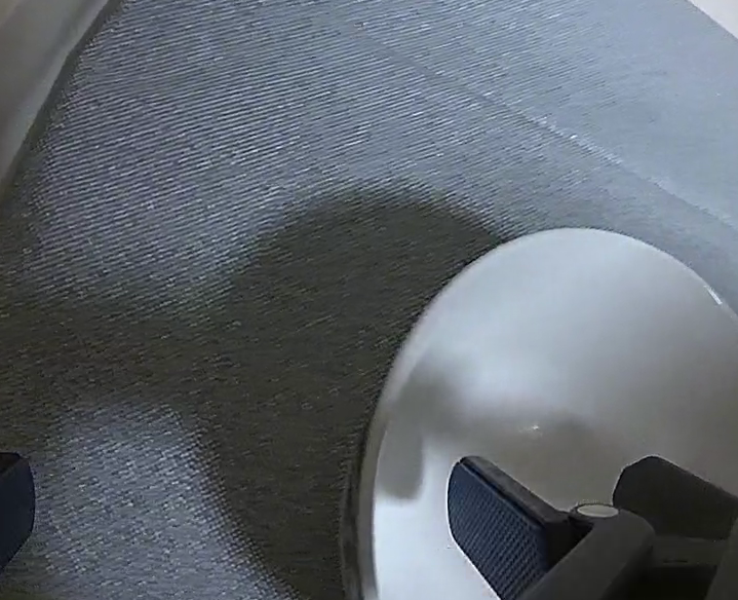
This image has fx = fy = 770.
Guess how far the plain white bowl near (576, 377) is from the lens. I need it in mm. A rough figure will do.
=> 179 millimeters.
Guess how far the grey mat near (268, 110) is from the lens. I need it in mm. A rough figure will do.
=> 192 millimeters.
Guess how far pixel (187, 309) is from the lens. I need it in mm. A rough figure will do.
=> 169 millimeters.
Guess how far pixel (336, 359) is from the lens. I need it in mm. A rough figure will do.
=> 183 millimeters.
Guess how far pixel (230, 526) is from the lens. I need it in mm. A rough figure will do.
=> 160 millimeters.
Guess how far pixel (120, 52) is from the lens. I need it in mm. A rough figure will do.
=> 174 millimeters.
